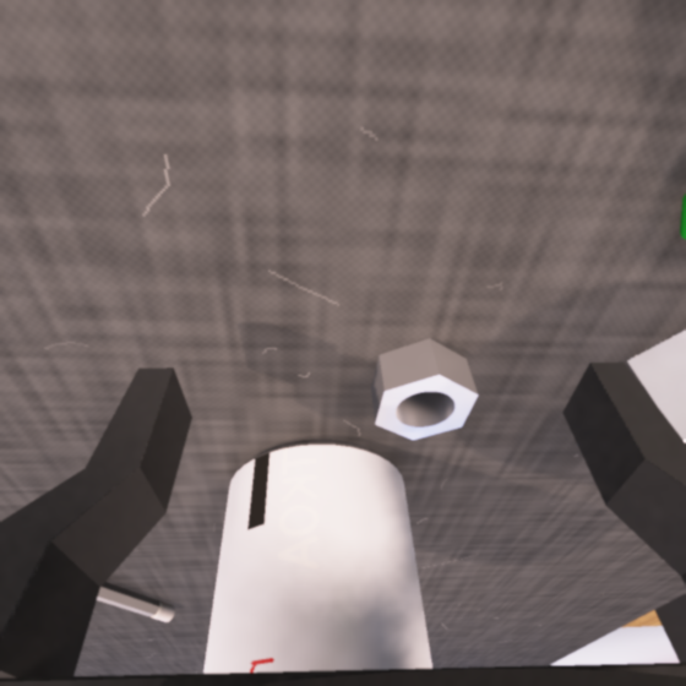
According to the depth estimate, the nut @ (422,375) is 11.6 centimeters from the camera.
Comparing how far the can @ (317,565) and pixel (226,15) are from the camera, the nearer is pixel (226,15).
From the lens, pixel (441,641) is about 37.9 centimeters away.
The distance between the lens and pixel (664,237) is 10.4 centimeters.
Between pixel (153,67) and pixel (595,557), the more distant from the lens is pixel (595,557).
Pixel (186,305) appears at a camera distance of 11.2 centimeters.
